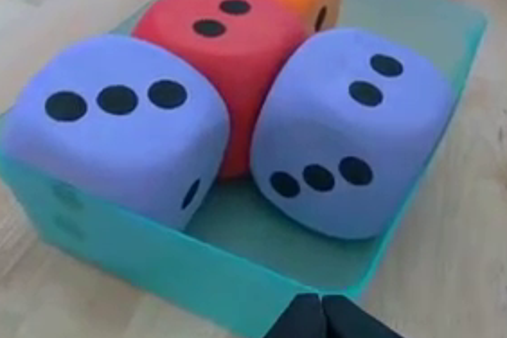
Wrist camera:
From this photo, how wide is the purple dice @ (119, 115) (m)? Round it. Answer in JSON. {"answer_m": 0.09}
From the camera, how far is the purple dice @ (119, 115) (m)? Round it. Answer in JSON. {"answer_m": 0.25}
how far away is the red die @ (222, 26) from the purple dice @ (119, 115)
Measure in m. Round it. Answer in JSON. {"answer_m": 0.07}
